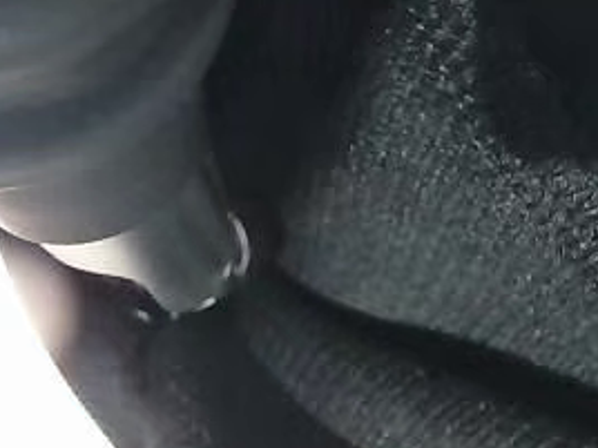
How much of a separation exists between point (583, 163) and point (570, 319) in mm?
14

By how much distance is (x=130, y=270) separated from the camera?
0.08m

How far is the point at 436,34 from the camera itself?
2.46 inches

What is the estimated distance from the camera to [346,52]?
66 mm

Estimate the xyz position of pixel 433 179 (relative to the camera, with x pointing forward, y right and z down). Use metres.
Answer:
(0.065, 0.012, -0.004)

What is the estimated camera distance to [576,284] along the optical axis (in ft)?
0.21

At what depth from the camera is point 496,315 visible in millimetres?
68

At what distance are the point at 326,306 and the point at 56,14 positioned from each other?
1.62 inches

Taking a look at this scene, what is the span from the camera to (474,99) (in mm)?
62

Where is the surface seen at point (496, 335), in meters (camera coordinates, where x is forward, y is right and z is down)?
(0.069, 0.019, 0.011)

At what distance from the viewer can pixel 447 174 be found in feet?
0.21

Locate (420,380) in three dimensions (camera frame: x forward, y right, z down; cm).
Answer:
(7.1, 1.2, 1.6)

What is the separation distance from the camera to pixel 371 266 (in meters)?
0.07

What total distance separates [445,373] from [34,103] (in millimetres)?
46

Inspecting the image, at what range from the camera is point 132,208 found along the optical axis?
0.231 ft
